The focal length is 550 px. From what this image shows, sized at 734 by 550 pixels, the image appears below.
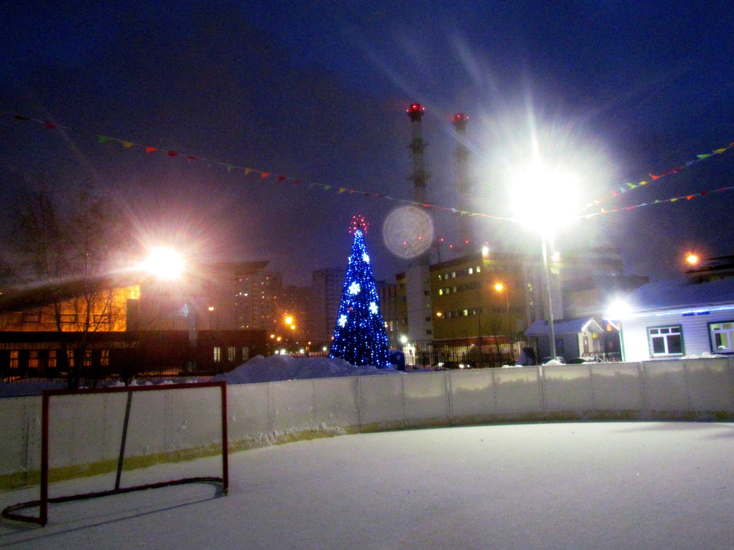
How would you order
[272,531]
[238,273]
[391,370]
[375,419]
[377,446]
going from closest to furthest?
[272,531] < [377,446] < [375,419] < [391,370] < [238,273]

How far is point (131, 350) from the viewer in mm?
19634

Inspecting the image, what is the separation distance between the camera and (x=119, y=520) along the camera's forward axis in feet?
22.2

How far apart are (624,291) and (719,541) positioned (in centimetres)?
7887

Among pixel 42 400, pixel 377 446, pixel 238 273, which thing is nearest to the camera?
pixel 42 400

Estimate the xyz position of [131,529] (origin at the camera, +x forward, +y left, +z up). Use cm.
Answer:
(632, 268, -291)

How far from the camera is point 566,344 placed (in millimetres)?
43379

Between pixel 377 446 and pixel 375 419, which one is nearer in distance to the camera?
pixel 377 446

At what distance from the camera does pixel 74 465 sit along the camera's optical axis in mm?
9636

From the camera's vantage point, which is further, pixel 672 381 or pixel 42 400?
pixel 672 381

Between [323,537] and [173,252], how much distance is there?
664 inches

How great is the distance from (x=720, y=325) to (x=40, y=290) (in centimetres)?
2431

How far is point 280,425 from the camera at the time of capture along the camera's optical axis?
12681 mm

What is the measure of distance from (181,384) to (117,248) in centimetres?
854

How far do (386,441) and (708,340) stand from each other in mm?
16746

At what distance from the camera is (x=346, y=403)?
46.0 feet

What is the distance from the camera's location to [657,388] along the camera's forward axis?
50.0 ft

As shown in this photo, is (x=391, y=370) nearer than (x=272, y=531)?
No

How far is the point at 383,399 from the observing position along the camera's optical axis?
48.1 ft

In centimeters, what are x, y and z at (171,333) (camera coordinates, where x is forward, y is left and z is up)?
(3116, 1099, -331)

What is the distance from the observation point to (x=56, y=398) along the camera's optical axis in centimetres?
978

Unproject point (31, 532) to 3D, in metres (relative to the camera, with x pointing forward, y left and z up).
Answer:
(6.41, 3.88, -2.98)

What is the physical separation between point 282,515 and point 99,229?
1083cm
